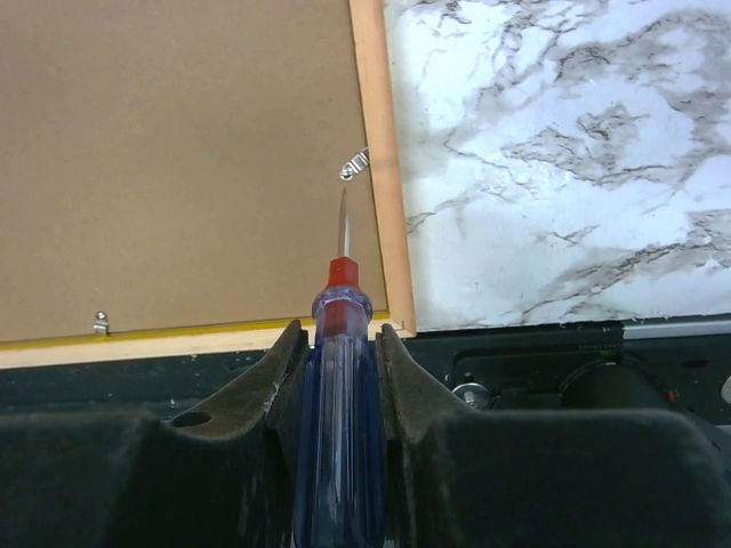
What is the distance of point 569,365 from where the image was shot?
29.6cm

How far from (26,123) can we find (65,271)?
0.295ft

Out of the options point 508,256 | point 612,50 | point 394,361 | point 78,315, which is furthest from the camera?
point 78,315

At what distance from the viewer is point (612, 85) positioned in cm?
22.8

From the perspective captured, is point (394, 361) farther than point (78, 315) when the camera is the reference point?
No

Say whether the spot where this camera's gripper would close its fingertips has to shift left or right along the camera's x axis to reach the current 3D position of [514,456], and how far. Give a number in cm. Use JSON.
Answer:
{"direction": "right", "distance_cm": 1.6}

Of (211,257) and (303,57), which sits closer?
(303,57)

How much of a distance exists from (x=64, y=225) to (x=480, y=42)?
0.260 m

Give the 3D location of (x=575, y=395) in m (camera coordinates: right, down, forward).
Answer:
(0.132, 0.076, 0.286)

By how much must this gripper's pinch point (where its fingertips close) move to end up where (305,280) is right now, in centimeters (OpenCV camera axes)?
(-3.3, -1.8, 12.7)

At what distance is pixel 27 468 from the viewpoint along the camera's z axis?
31 millimetres

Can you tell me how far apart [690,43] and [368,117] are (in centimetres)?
16.3

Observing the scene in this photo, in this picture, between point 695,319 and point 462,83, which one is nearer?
point 462,83

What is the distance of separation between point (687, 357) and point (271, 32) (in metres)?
0.319

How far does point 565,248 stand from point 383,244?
0.111 meters

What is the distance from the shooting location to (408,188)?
0.258 metres

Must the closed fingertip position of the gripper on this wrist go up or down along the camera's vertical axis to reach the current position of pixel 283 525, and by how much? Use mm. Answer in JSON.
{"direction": "down", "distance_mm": 32}

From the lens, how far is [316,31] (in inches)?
8.55

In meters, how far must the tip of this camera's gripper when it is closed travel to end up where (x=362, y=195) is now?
0.121

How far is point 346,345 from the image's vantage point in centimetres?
13.0

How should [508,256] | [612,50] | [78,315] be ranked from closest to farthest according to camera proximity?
[612,50] < [508,256] < [78,315]

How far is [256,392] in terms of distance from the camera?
0.289ft

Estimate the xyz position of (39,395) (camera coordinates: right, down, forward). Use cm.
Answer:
(-25.6, 9.2, 34.3)

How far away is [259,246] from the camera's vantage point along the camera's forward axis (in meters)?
0.268

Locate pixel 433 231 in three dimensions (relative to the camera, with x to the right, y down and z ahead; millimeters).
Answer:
(38, -28, 268)

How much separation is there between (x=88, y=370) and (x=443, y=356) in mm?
262

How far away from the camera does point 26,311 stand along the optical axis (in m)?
0.297
